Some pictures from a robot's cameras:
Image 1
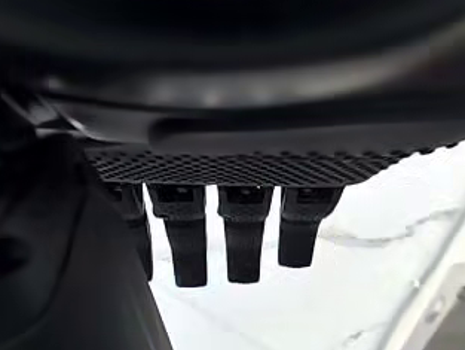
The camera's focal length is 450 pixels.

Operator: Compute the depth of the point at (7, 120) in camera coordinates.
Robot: About 2.2 in from the camera.
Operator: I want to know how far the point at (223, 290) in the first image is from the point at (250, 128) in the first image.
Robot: Just about 21.4 in.
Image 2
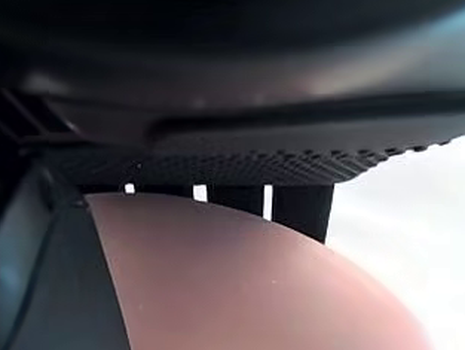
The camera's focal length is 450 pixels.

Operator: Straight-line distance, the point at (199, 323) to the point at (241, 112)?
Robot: approx 2.9 in
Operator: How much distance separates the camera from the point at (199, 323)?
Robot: Depth: 4.6 in.
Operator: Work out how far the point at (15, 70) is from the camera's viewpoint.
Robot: Its depth is about 2.1 in.
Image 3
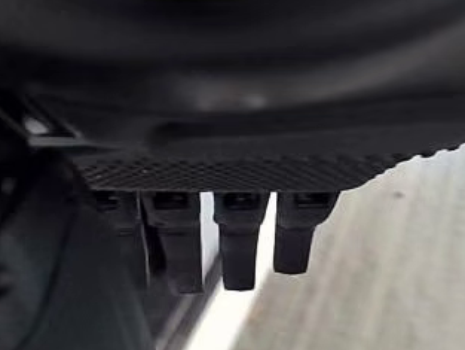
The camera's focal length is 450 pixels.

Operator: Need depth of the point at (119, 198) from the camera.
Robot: Maybe 4.9 in.
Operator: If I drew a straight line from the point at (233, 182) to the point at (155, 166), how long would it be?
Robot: Straight line: 0.6 in.
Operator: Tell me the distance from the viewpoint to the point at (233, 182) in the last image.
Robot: Approximately 3.4 in.
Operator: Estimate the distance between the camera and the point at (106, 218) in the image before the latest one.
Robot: It's 4.6 in away.
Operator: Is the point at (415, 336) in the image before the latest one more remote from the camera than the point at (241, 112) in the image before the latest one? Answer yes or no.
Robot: yes
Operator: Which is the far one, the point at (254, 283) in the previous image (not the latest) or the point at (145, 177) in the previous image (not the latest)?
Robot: The farther one is the point at (254, 283) in the previous image (not the latest).
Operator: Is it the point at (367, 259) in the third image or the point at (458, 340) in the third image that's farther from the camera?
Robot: The point at (367, 259) in the third image is more distant.
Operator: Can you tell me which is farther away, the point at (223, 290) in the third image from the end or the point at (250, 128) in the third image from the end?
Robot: The point at (223, 290) in the third image from the end is farther.
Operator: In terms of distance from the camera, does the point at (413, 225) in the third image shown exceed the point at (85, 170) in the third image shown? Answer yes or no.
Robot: yes
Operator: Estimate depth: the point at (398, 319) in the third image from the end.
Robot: That's 20.6 in.
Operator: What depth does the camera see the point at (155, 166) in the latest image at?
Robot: Close to 3.0 in.
